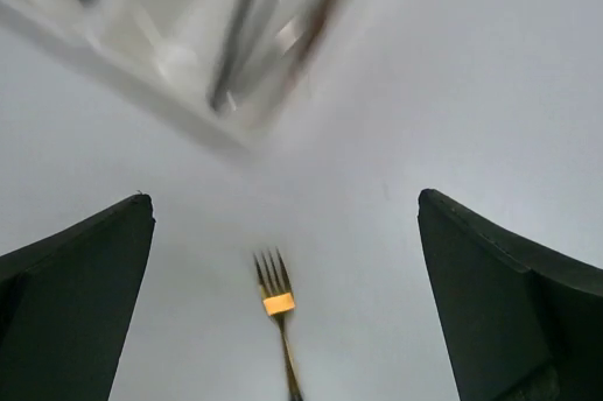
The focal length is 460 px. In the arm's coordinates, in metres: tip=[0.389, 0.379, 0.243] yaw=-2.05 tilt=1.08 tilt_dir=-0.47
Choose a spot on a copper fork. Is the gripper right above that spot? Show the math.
Copper fork: at (279, 302)
Spot straight below the gripper: (302, 222)
Offset right in the picture ≈ -0.017 m
Offset up in the picture ≈ -0.058 m
Picture right, in the arm's axes = (cos(yaw), sin(yaw)) = (cos(-2.05), sin(-2.05)) = (-0.461, -0.887)
Picture up, in the arm's axes = (-sin(yaw), cos(yaw)) = (0.887, -0.461)
Move = offset right × picture right + offset up × picture up = -0.017 × (-0.461, -0.887) + (-0.058) × (0.887, -0.461) = (-0.044, 0.042) m
New position = tip + move = (0.389, 0.379) + (-0.044, 0.042) = (0.345, 0.421) m
Distance to move = √((-0.044)² + 0.042²) = 0.061 m
Lined up (within 0.02 m)? 0.061 ≥ 0.02, so no
